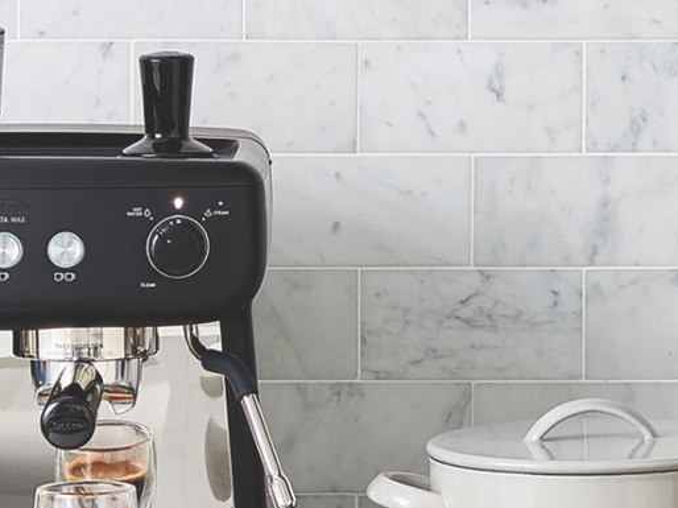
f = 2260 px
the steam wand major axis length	0.12 meters
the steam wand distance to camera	1.36 meters
